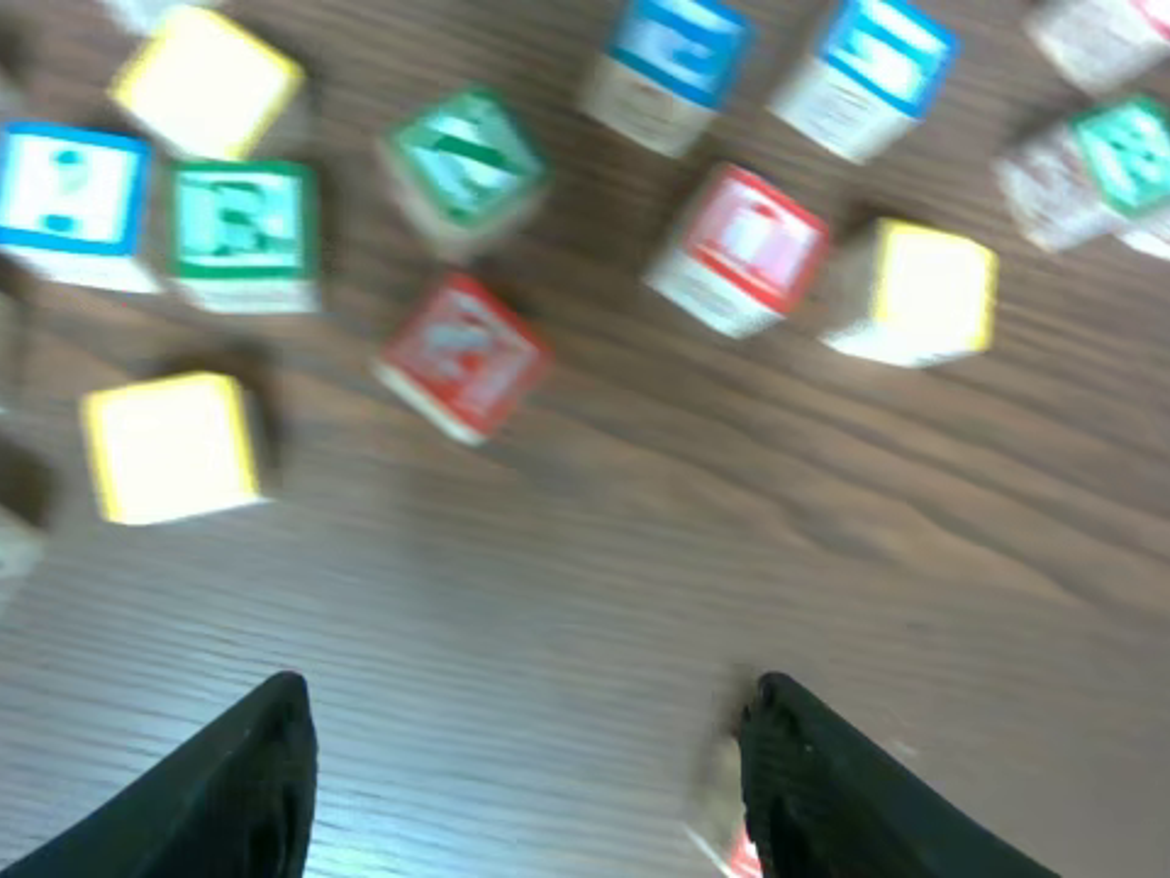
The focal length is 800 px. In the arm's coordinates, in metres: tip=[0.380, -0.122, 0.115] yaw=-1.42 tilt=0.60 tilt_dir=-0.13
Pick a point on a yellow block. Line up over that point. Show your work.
Yellow block: pixel (166, 435)
Spot straight below the gripper: (434, 614)
Gap right in the image: about -0.064 m
Gap up in the image: about 0.043 m
Image right, in the arm's axes = (cos(yaw), sin(yaw)) = (cos(-1.42), sin(-1.42)) = (0.150, -0.989)
Image up, in the arm's axes = (-sin(yaw), cos(yaw)) = (0.989, 0.150)
Move = gap right * image right + gap up * image up = -0.064 * (0.150, -0.989) + 0.043 * (0.989, 0.150) = (0.033, 0.070) m
Target = tip + move = (0.380, -0.122) + (0.033, 0.070) = (0.413, -0.052) m
Distance to move = sqrt(0.033^2 + 0.070^2) = 0.077 m
Already lined up (within 0.02 m)? 0.077 >= 0.02, so no
